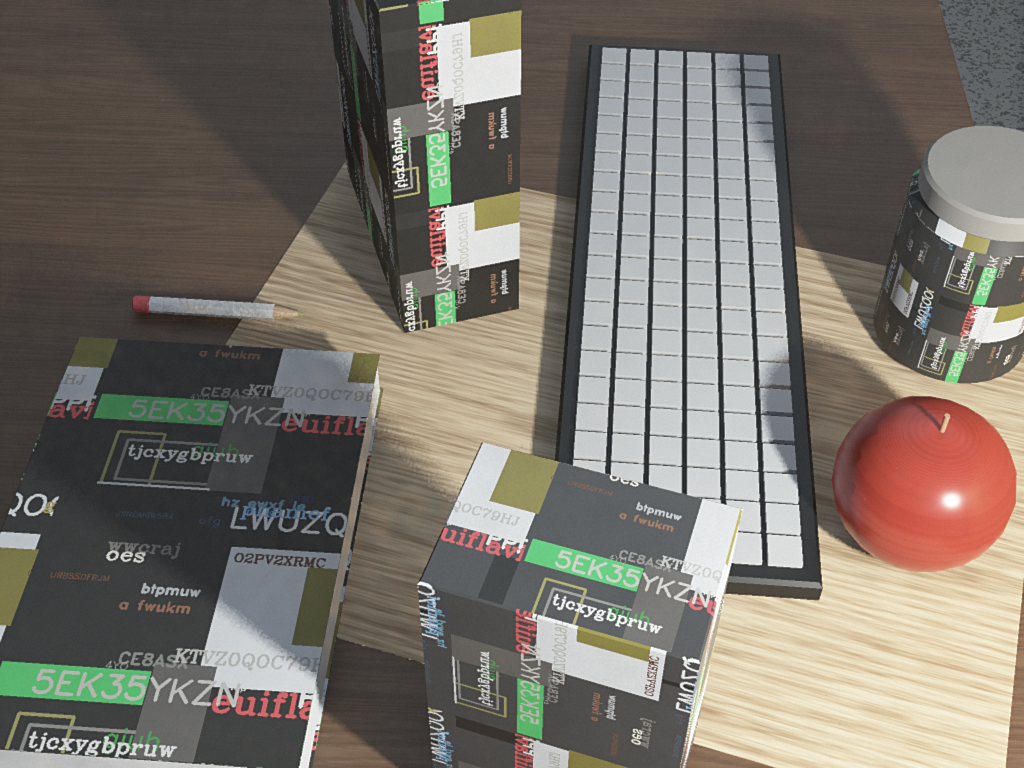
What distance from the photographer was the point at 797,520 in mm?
664

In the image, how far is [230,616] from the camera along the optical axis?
0.613 metres

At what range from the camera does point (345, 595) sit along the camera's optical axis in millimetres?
654

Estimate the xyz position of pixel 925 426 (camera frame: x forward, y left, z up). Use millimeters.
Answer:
(625, -188, -19)

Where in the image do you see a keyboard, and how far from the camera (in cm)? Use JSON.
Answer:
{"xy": [693, 301], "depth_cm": 76.5}

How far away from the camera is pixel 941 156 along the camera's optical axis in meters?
0.692

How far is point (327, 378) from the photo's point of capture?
711 millimetres

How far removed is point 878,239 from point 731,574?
0.279 meters

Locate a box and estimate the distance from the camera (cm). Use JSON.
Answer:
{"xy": [570, 617], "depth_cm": 45.8}

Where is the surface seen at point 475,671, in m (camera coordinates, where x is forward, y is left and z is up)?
(0.498, 0.013, -0.104)

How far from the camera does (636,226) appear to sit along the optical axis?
80.8 centimetres

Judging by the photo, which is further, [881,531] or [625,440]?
[625,440]

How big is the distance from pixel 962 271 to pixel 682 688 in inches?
12.65

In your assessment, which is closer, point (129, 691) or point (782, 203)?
point (129, 691)

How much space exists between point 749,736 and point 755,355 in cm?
22.0

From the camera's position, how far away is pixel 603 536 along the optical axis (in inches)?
18.91

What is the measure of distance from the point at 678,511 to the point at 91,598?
0.939ft

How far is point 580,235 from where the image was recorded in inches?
31.76

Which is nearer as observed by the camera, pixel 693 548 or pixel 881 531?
pixel 693 548
